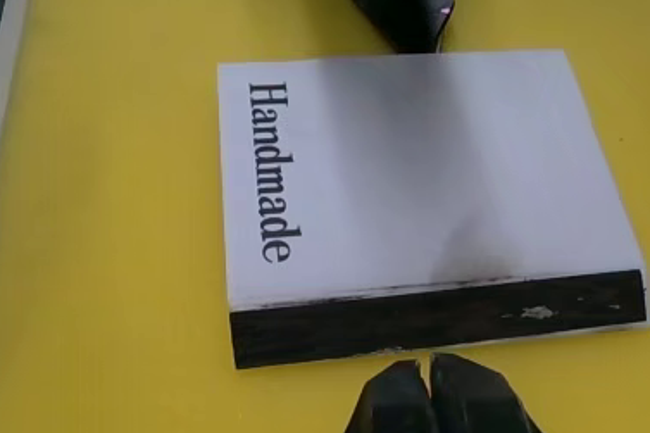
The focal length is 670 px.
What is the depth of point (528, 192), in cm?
15.3
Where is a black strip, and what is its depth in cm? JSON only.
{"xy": [280, 335], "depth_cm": 13.4}
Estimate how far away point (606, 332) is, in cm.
14.1
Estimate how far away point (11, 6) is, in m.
0.188
